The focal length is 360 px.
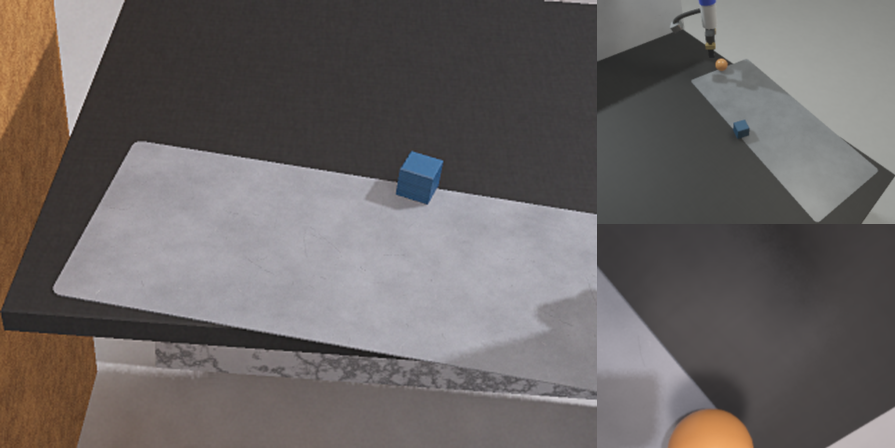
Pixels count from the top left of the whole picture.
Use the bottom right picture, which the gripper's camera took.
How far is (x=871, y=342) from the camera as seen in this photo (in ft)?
0.596

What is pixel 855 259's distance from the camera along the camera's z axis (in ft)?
0.530

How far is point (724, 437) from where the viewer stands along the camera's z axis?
16.2 cm

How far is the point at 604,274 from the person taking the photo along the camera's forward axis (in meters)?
0.157

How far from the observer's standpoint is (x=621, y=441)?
20.0cm

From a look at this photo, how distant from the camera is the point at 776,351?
0.181m
